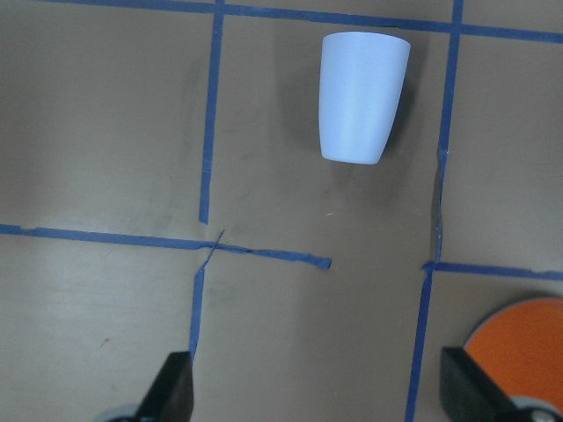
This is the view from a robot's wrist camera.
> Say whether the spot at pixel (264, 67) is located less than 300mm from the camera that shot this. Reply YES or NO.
NO
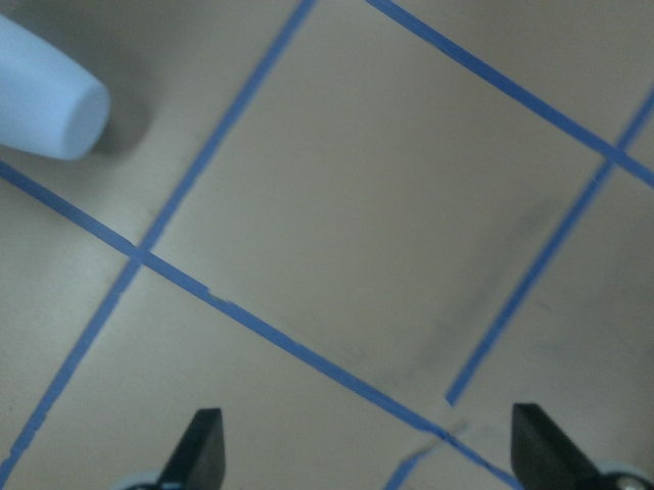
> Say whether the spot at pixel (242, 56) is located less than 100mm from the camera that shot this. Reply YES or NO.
NO
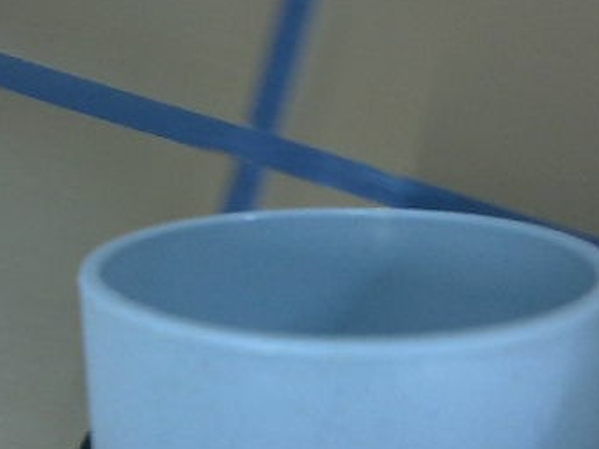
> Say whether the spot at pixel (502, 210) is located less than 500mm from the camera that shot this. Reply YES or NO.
YES
